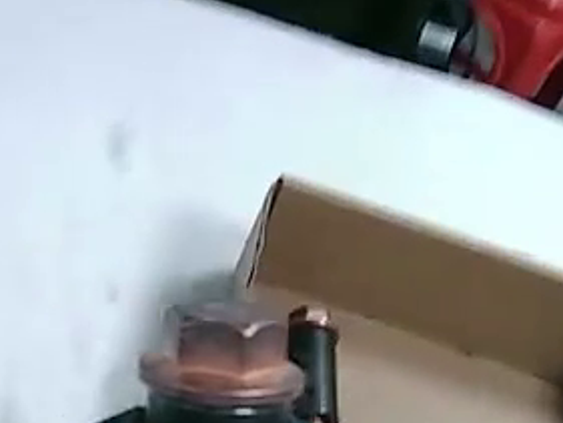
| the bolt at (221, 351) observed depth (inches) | 4.3 |
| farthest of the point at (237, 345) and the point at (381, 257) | point at (381, 257) |
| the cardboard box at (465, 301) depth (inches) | 12.7 |
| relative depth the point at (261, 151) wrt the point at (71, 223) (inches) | 2.3 |
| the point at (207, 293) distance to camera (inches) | 12.4 |
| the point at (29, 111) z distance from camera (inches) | 13.6 |
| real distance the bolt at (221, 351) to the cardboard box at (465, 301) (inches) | 8.8 |
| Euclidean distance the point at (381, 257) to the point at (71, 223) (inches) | 4.3 |
